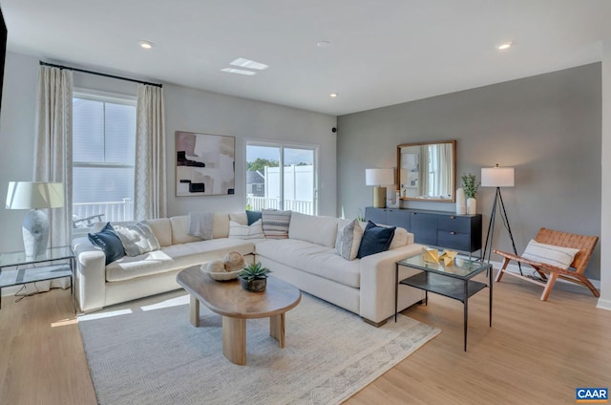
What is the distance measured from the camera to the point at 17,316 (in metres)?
3.00

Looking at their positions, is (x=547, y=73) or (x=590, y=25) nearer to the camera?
(x=590, y=25)

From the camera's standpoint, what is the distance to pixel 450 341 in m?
2.57

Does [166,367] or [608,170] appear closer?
[166,367]

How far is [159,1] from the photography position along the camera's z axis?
2457 millimetres

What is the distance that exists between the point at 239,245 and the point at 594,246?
424 cm

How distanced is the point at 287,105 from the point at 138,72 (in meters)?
2.62

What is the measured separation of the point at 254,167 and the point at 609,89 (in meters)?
4.76

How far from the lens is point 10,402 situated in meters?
1.84

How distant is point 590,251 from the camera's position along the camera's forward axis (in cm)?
351

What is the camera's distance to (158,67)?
3.92 metres

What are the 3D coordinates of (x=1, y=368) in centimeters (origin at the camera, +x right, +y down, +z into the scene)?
(-213, 116, 217)

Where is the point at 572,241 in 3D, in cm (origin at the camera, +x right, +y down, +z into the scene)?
(323, 47, 375)

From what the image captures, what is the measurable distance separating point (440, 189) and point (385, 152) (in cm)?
132

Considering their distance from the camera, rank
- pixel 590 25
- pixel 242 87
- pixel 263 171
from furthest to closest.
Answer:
pixel 263 171 → pixel 242 87 → pixel 590 25

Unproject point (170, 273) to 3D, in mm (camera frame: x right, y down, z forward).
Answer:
(-1559, 821, 3574)

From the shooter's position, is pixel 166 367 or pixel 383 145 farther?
pixel 383 145

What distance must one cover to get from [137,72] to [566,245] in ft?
19.3

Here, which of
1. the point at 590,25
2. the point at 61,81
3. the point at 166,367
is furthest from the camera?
the point at 61,81

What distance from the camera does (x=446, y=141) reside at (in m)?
5.11

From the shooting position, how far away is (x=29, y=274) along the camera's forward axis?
3.14 metres

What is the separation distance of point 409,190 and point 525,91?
221 cm

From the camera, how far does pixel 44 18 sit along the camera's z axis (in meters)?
2.74
